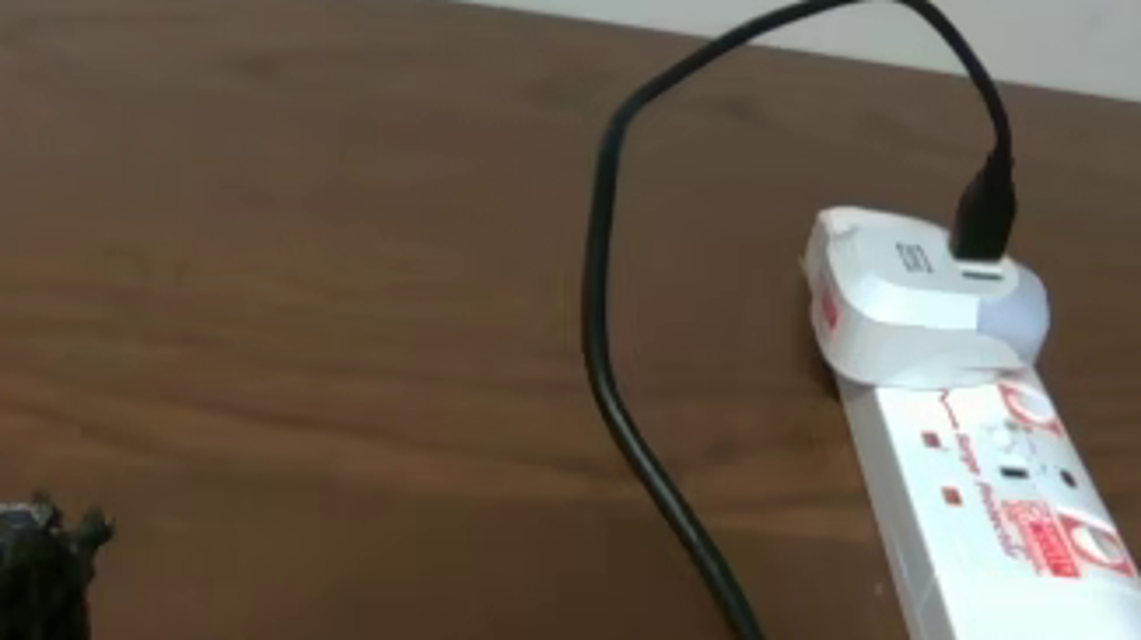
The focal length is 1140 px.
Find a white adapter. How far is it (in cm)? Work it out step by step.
Position in the image: (932, 320)
Endpoints: (909, 387), (938, 229)
Size in the image = √((938 − 909)² + (387 − 229)²) = 161 px
Actual size ≈ 5.1 cm
Distance from the camera = focal length × actual size ÷ size in the image = 1140 × 5.1 ÷ 161 = 36.1 cm
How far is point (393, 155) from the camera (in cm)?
47.2
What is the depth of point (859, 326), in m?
0.341
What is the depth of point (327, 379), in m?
0.353
